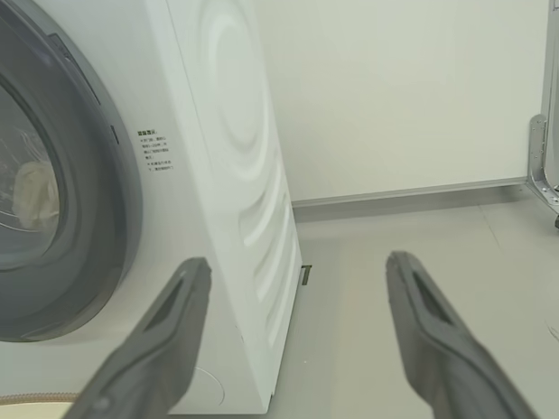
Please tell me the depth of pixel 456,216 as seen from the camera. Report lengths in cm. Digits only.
112.0
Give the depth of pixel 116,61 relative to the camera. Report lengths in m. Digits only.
0.436
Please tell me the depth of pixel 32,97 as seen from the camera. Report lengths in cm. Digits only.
45.2
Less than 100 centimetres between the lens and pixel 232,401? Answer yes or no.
yes
